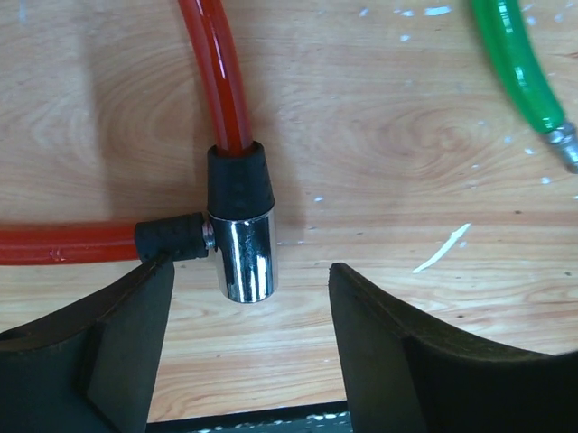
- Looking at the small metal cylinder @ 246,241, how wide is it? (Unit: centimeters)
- roughly 2.3 cm
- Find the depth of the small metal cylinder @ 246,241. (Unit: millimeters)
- Somewhere near 141 mm.
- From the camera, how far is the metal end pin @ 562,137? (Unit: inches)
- It's about 6.1 in away.
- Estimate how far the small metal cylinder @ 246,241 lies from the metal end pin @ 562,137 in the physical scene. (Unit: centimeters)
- roughly 13.4 cm
